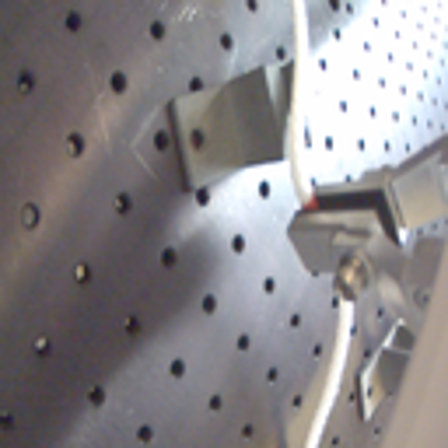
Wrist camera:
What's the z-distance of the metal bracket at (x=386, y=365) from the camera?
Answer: Close to 232 mm.
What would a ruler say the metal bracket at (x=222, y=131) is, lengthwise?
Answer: I'd guess 44 mm.
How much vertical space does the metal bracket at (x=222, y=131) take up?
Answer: It stands 28 mm high.
